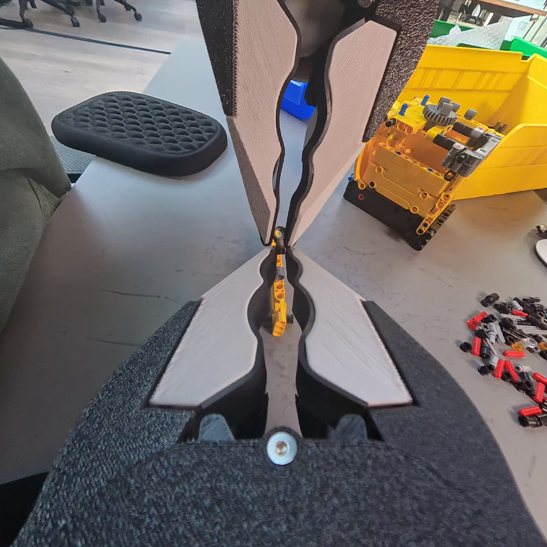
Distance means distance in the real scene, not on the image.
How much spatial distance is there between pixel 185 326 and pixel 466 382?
20.6 centimetres

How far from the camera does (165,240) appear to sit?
0.780ft

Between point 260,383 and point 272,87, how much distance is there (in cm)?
11.3

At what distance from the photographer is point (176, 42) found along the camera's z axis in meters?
2.70

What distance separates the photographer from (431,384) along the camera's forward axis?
6.6 cm

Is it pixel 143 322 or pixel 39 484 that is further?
pixel 143 322

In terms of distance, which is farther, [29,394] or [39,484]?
[29,394]

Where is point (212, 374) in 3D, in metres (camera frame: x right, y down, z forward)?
(-0.016, 0.026, 0.070)

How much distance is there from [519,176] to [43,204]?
1.673 feet

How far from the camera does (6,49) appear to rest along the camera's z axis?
209.9 cm

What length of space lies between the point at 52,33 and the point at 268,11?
3.59 m

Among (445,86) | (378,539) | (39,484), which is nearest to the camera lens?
(378,539)

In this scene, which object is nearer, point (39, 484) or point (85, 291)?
point (39, 484)

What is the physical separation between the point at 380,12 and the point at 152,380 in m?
0.15

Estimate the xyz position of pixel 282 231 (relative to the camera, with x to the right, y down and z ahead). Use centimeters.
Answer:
(0.5, -2.4, 15.2)

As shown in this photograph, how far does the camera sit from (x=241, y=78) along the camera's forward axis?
0.356 ft

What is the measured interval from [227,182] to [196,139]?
67 mm

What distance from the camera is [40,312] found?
0.610 ft

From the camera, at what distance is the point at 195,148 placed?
0.30 metres

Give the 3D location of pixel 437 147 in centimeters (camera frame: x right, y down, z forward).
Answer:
(14.6, -11.2, 23.2)

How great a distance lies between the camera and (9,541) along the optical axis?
0.11m

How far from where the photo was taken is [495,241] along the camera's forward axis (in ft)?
0.96

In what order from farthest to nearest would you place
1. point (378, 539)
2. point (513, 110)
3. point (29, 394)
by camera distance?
1. point (513, 110)
2. point (29, 394)
3. point (378, 539)
